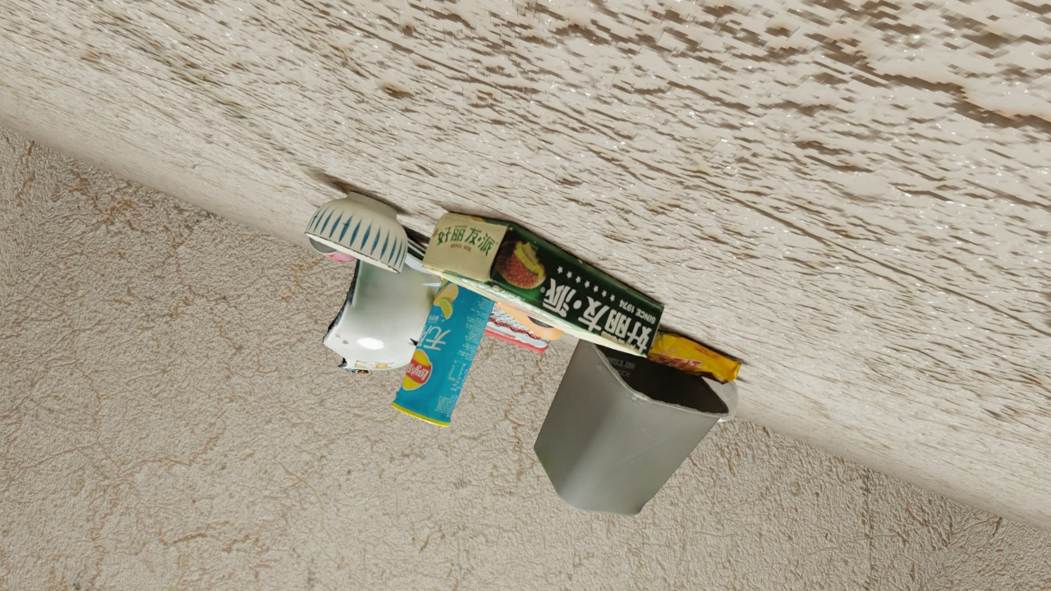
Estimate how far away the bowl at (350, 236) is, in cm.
86.2
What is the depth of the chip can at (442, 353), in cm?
87.4
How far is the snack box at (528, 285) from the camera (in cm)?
76.2
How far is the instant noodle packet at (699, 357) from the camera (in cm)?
104.6
